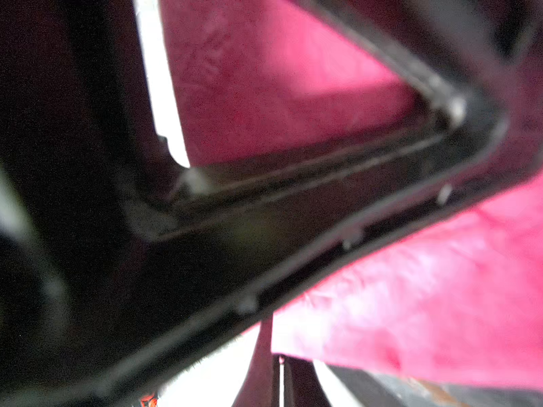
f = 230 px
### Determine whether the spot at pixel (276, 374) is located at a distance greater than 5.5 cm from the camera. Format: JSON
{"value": true}

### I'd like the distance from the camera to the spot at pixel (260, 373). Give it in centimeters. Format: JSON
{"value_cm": 6}

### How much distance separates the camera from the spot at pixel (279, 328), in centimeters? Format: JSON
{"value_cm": 8}

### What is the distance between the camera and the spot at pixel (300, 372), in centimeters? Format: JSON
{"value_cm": 6}

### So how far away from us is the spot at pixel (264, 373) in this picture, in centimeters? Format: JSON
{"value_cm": 6}

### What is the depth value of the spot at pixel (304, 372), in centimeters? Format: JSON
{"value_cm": 6}

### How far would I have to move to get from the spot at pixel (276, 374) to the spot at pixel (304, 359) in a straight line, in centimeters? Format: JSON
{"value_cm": 1}

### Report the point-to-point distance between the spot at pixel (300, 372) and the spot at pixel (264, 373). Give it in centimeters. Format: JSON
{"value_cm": 1}

